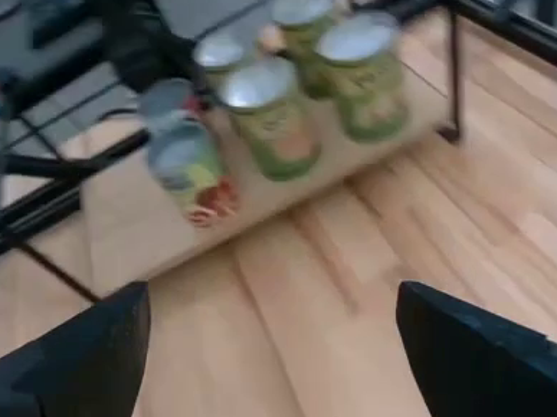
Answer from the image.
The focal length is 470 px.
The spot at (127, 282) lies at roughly 45.7 cm from the camera.
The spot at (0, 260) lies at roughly 62.3 cm from the camera.
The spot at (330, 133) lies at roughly 49.7 cm from the camera.
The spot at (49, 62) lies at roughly 83.1 cm from the camera.
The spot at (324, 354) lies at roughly 39.8 cm from the camera.
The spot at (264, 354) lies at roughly 41.4 cm from the camera.
